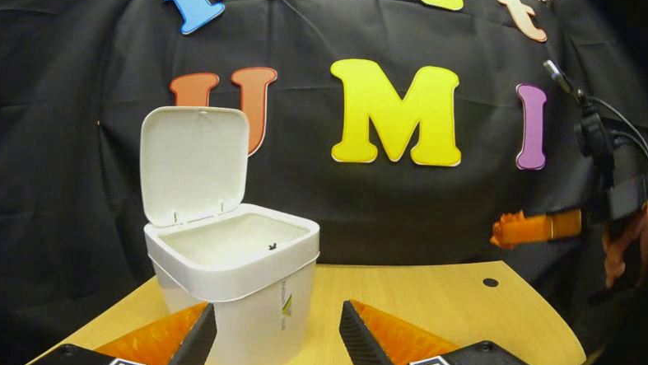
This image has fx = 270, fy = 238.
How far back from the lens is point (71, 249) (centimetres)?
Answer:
51.4 centimetres.
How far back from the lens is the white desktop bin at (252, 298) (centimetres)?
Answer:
26.4 centimetres.
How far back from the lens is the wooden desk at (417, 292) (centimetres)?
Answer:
63.0 centimetres.
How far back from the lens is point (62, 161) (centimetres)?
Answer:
49.1 centimetres.
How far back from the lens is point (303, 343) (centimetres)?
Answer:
40.2 centimetres.
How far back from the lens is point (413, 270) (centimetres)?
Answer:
74.8 centimetres.
